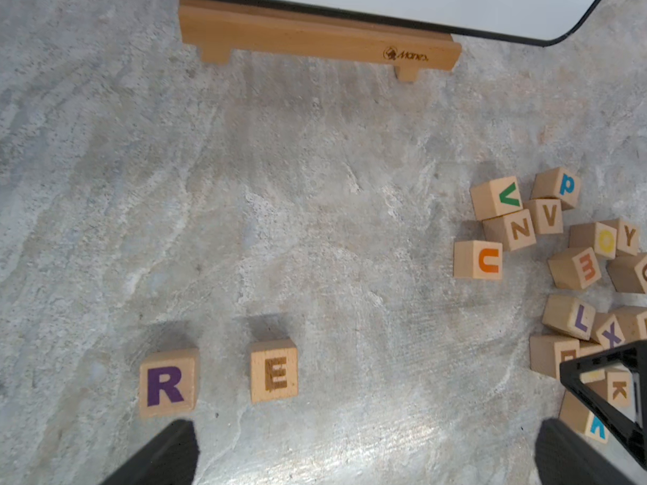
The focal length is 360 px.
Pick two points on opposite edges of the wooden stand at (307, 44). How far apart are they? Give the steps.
Physical size ≈ 18.9 cm
Endpoints: (180, 27), (454, 64)
Apparent size = sqrt((454 - 180)^2 + (64 - 27)^2) = 276 px
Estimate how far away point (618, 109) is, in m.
0.417
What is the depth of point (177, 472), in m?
0.084
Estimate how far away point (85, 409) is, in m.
0.219
